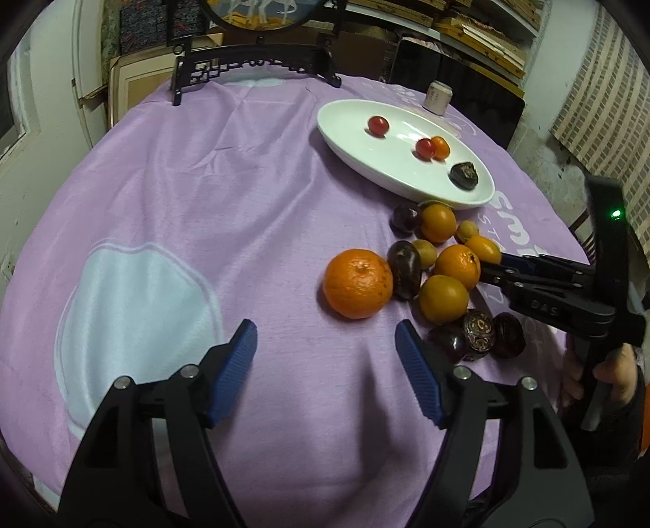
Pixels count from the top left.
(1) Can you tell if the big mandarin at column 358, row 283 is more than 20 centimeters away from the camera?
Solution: No.
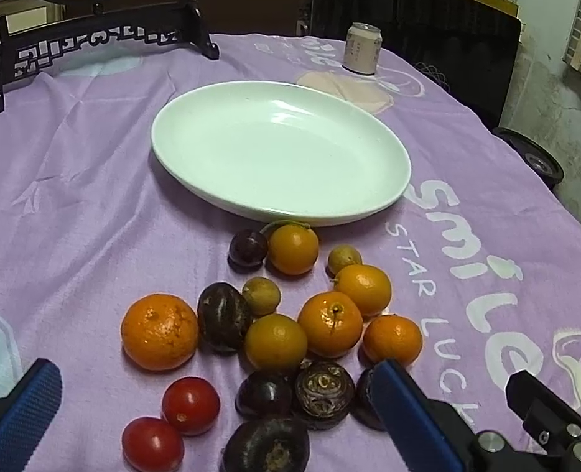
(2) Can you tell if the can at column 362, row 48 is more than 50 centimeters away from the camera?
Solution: Yes.
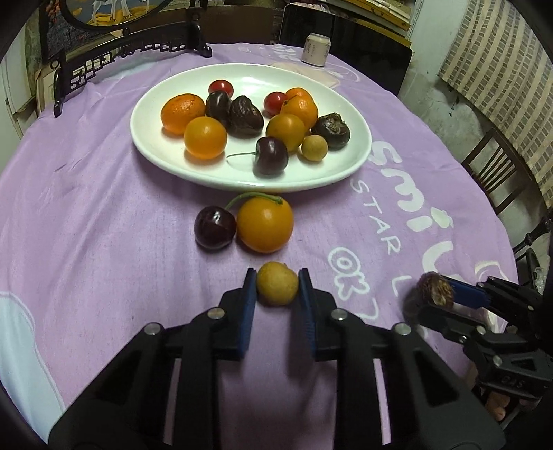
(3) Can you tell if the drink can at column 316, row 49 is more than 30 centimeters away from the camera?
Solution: Yes.
